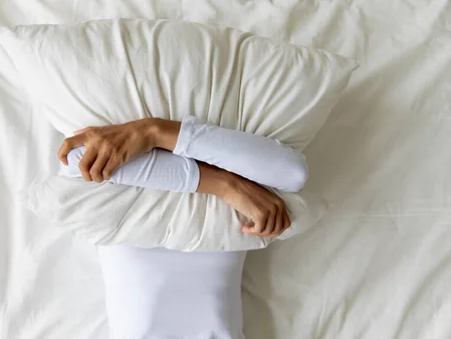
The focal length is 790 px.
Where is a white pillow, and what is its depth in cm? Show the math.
Position in the image: (169, 92)
Opposite edges: (33, 104), (325, 119)
Size in the image = √((325 − 33)² + (119 − 104)²) = 292 px
Real size ≈ 44.0 cm
Distance from the camera = focal length × real size ÷ size in the image = 790 × 44.0 ÷ 292 = 119.0 cm
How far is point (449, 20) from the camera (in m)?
1.455
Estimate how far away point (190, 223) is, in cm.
117.7
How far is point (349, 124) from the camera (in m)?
1.409
